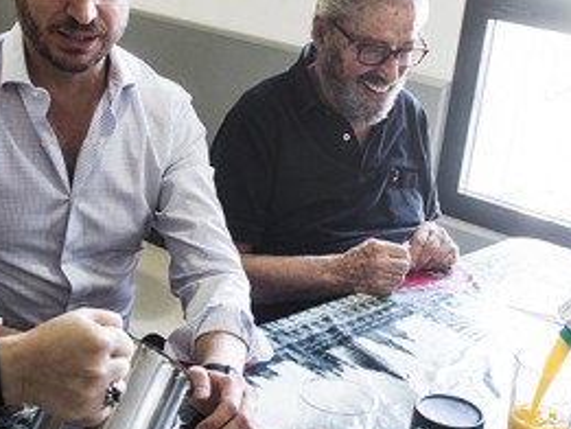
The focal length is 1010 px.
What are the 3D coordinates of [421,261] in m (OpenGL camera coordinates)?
(0.27, -0.10, -2.06)

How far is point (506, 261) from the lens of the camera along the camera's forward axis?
2.20m

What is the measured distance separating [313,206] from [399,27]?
1.38ft

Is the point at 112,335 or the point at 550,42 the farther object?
the point at 550,42

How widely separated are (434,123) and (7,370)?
2.35 m

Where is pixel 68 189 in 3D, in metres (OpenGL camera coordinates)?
(-0.37, 0.04, -1.72)

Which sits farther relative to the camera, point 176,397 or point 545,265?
point 545,265

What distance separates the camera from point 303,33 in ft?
11.0

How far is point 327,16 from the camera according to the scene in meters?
2.20

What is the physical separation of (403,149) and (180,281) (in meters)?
0.77

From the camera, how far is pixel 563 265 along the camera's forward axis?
2.21 m

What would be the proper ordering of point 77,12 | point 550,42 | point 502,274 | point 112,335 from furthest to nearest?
point 550,42
point 502,274
point 77,12
point 112,335

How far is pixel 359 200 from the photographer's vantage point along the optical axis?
2273 mm

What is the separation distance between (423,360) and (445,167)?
170cm

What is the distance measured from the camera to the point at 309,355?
158 cm

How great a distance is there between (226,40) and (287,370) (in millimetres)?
2175

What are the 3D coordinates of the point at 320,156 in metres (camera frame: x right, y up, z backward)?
(0.08, 0.13, -2.22)

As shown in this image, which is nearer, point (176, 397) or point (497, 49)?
point (176, 397)

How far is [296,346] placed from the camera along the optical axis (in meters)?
1.61

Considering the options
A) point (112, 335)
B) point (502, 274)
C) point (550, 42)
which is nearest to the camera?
point (112, 335)

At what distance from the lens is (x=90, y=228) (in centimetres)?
176

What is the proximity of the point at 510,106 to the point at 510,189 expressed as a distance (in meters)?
0.26

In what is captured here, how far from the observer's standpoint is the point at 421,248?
6.72ft
